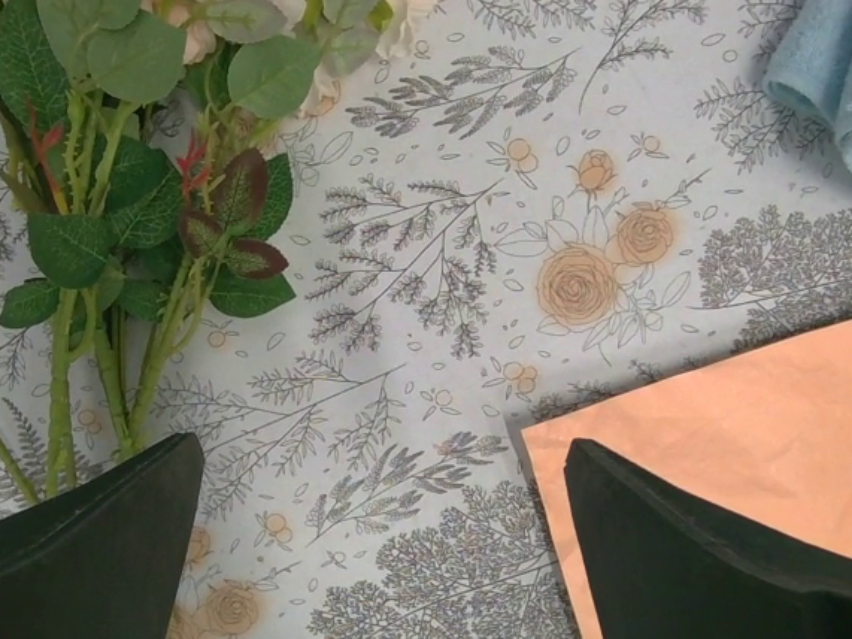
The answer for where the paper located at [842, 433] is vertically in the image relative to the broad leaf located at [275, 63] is down.
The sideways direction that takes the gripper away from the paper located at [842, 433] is left.
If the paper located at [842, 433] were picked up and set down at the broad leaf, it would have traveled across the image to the left.
